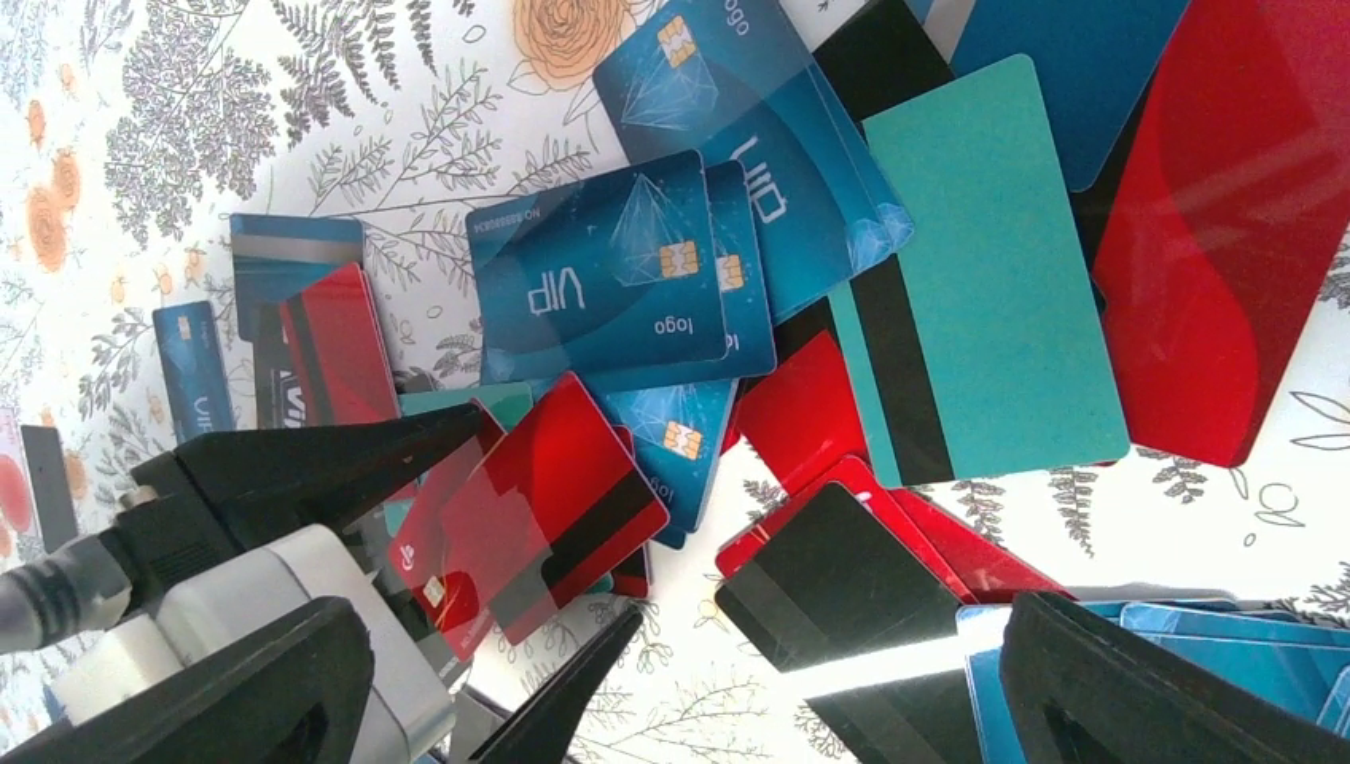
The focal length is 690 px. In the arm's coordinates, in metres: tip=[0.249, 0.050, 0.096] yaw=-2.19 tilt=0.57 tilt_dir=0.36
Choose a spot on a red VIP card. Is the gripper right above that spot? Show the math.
Red VIP card: pixel (1229, 214)
Where the gripper would land: (860, 480)
Gap right in the image ≈ 0.069 m
Gap up in the image ≈ 0.060 m
Image right, in the arm's axes = (cos(yaw), sin(yaw)) = (cos(-2.19), sin(-2.19)) = (-0.580, -0.814)
Image up, in the arm's axes = (-sin(yaw), cos(yaw)) = (0.814, -0.580)
Move = gap right × image right + gap up × image up = 0.069 × (-0.580, -0.814) + 0.060 × (0.814, -0.580) = (0.009, -0.091) m
New position = tip + move = (0.249, 0.050) + (0.009, -0.091) = (0.258, -0.041) m
Length of the move = √(0.009² + (-0.091)²) = 0.091 m
Lined up (within 0.02 m)? 0.091 ≥ 0.02, so no
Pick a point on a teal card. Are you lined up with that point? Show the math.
Teal card: pixel (971, 343)
Where the gripper would land: (860, 480)
Gap right in the image ≈ 0.025 m
Gap up in the image ≈ 0.035 m
Image right, in the arm's axes = (cos(yaw), sin(yaw)) = (cos(-2.19), sin(-2.19)) = (-0.580, -0.814)
Image up, in the arm's axes = (-sin(yaw), cos(yaw)) = (0.814, -0.580)
Move = gap right × image right + gap up × image up = 0.025 × (-0.580, -0.814) + 0.035 × (0.814, -0.580) = (0.014, -0.041) m
New position = tip + move = (0.249, 0.050) + (0.014, -0.041) = (0.263, 0.009) m
Length of the move = √(0.014² + (-0.041)²) = 0.043 m
Lined up (within 0.02 m)? 0.043 ≥ 0.02, so no
